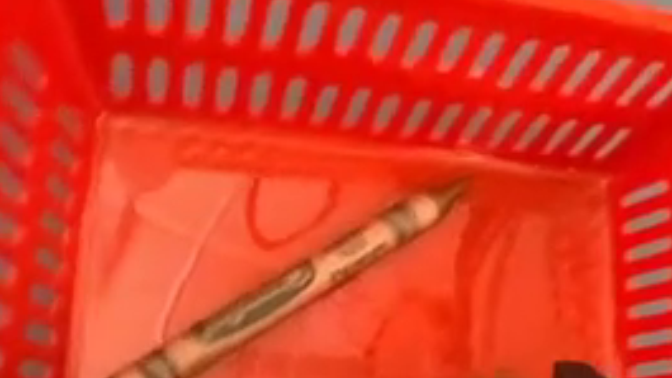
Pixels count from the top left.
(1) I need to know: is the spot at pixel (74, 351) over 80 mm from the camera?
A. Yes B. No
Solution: A. Yes
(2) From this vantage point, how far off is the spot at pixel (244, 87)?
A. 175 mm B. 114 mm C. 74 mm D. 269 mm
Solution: A. 175 mm
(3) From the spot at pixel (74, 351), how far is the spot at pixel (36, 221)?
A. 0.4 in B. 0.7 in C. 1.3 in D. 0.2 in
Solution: C. 1.3 in
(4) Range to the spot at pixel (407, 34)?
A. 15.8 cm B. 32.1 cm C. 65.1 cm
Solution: A. 15.8 cm
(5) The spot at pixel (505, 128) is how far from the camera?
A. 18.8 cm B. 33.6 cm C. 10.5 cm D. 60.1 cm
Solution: A. 18.8 cm
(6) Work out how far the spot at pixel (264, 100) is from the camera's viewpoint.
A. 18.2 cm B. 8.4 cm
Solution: A. 18.2 cm
